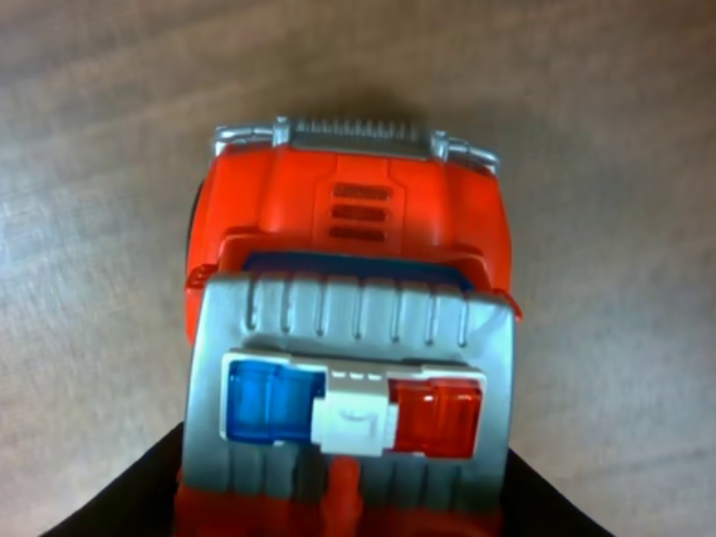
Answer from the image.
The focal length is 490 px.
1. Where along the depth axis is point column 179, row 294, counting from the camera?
About 4.9 inches.
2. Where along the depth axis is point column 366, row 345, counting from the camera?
About 2.4 inches.
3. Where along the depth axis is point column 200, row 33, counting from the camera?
About 4.2 inches.
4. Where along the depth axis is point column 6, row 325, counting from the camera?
About 4.8 inches.
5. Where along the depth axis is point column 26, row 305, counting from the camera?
About 4.8 inches.
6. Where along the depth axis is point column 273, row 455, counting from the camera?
About 2.4 inches.
